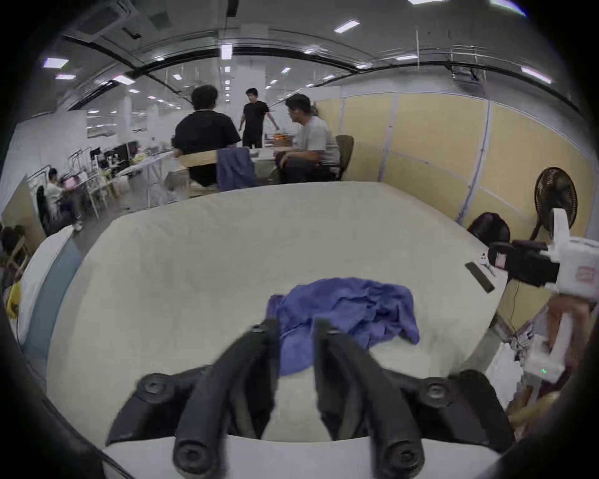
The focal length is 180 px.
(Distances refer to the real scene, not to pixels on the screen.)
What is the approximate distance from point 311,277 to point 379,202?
69.0cm

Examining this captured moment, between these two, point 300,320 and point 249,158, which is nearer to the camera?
point 300,320

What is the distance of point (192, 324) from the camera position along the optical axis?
0.324 m

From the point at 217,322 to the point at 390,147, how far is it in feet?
6.538

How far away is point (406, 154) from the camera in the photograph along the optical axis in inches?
53.76

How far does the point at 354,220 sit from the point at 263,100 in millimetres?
6538

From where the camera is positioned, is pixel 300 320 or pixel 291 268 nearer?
pixel 300 320

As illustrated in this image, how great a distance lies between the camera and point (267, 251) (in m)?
0.546

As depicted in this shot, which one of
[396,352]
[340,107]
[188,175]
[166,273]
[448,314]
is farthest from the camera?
[340,107]

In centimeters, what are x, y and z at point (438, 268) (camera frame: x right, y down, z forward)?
(49.1, 9.8, 50.1)

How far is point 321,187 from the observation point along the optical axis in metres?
1.064

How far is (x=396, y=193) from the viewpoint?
43.83 inches

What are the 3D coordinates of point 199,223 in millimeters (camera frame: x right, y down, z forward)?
(-419, -71, 665)

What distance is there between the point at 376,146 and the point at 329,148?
0.724 metres

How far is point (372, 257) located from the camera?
0.541 m

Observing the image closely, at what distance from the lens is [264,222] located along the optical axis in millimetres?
687

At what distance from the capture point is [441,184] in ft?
3.629

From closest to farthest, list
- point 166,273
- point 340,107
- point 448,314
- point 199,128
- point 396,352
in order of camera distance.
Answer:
1. point 396,352
2. point 448,314
3. point 166,273
4. point 199,128
5. point 340,107

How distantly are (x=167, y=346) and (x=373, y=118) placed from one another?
2397 mm

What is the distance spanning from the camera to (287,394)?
0.230 meters

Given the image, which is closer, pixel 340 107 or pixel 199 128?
pixel 199 128

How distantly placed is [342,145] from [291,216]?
1.225m

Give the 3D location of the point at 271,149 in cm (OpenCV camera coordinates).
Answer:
(-43.3, -139.9, 247.1)
